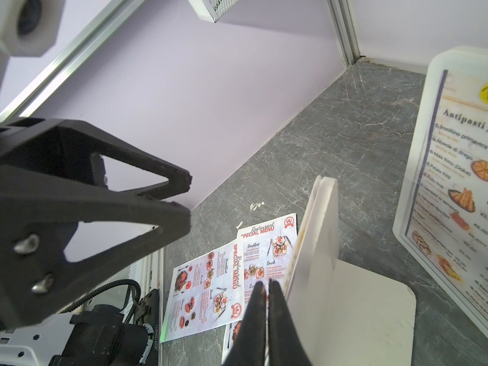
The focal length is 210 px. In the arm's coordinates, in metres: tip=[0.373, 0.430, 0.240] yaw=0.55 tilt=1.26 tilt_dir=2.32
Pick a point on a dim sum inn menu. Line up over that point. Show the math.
Dim sum inn menu: at (475, 219)
Spot straight below the gripper: (368, 345)
Offset right in the image ≈ 0.119 m
Offset up in the image ≈ 0.058 m
Image right, in the arm's axes = (cos(yaw), sin(yaw)) = (cos(0.55), sin(0.55)) = (0.853, 0.523)
Image up, in the arm's axes = (-sin(yaw), cos(yaw)) = (-0.523, 0.853)
Move = offset right · image right + offset up · image up = 0.119 · (0.853, 0.523) + 0.058 · (-0.523, 0.853) = (0.071, 0.112) m
Target = tip + move = (0.373, 0.430) + (0.071, 0.112) = (0.444, 0.542) m
Distance to move = √(0.071² + 0.112²) = 0.133 m
Lined up already (within 0.02 m)? 0.133 ≥ 0.02, so no
